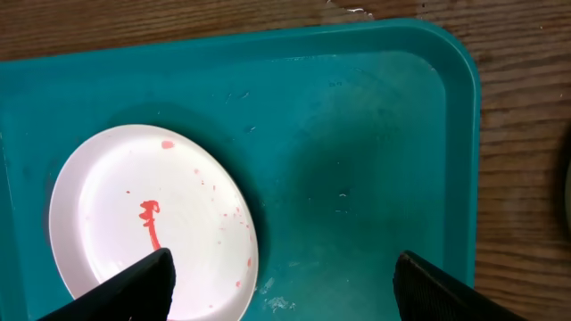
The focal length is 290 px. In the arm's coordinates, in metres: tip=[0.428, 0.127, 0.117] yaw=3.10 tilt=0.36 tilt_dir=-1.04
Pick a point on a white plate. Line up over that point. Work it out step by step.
White plate: at (139, 175)
Going straight down, the gripper lands at: (316, 187)
Error right in the picture ~ -0.145 m
Error up in the picture ~ 0.003 m
Picture right, in the arm's axes = (cos(yaw), sin(yaw)) = (cos(3.10), sin(3.10)) = (-0.999, 0.042)
Picture up, in the arm's axes = (-sin(yaw), cos(yaw)) = (-0.042, -0.999)
Move = error right * picture right + error up * picture up = -0.145 * (-0.999, 0.042) + 0.003 * (-0.042, -0.999) = (0.145, -0.009) m
Goal = tip + move = (0.428, 0.127) + (0.145, -0.009) = (0.573, 0.118) m
Length of the move = sqrt(0.145**2 + (-0.009)**2) = 0.145 m
Lined up before moving (within 0.02 m)? 0.145 >= 0.02, so no
